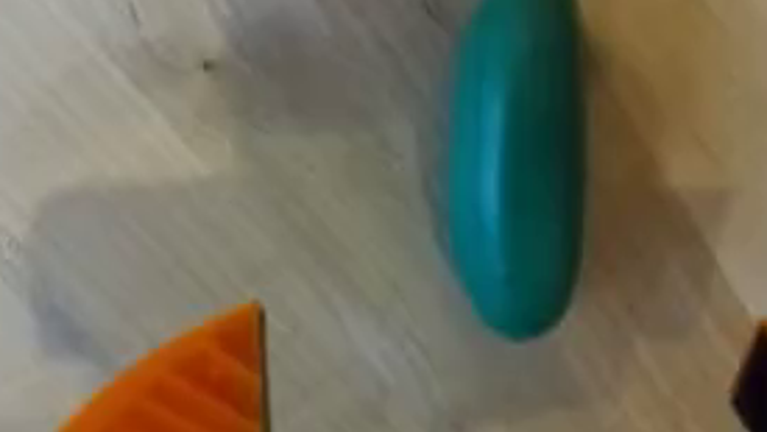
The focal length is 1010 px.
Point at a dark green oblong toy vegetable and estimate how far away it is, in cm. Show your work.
Pixel: (520, 143)
Edges: (447, 142), (584, 142)
Size in the image = 584 − 447 = 137 px
Physical size ≈ 3.1 cm
Depth = focal length × physical size / size in the image = 1010 × 3.1 / 137 = 22.9 cm
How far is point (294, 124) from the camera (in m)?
0.254
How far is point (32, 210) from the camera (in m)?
0.253
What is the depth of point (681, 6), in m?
0.257
